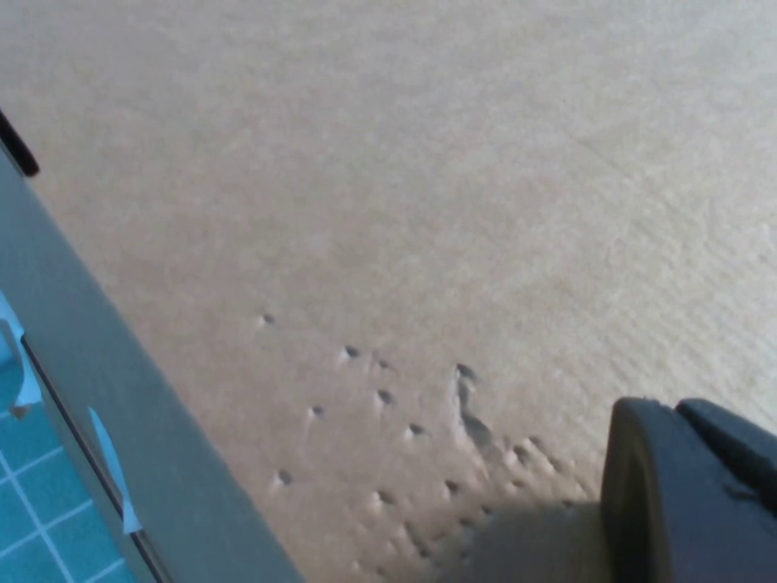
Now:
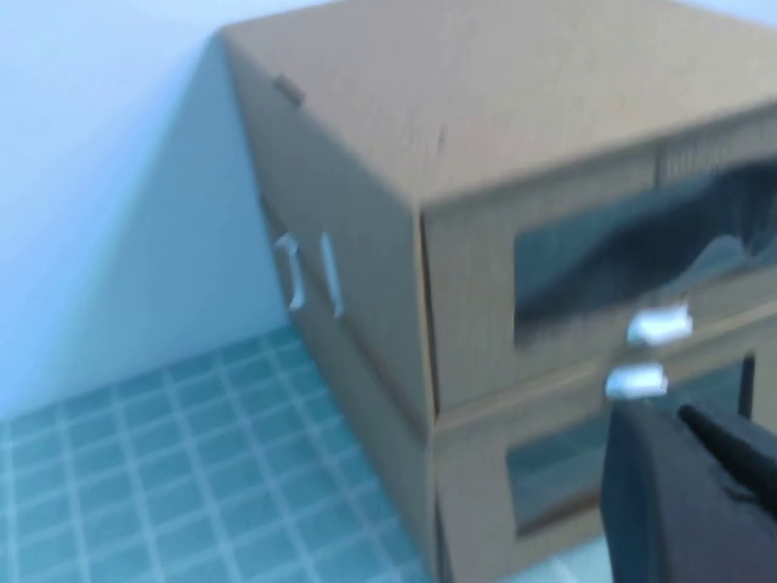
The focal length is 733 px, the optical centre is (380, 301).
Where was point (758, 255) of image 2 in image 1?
out of view
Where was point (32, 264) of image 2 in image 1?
out of view
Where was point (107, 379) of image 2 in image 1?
out of view
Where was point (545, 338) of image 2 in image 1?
out of view
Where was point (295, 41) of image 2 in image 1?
out of view
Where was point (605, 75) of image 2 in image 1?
[704, 130]
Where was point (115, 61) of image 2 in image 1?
out of view
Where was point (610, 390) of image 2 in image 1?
out of view
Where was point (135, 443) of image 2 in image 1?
out of view
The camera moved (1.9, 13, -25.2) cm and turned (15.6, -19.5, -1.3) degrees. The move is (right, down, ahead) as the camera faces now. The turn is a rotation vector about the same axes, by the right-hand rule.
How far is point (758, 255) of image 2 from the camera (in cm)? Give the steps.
Match in image 1: out of view, so can't triangulate
Estimated depth ≈ 41.9 cm
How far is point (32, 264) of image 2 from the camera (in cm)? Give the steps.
Match in image 1: out of view, so can't triangulate
Estimated depth ≈ 61.3 cm
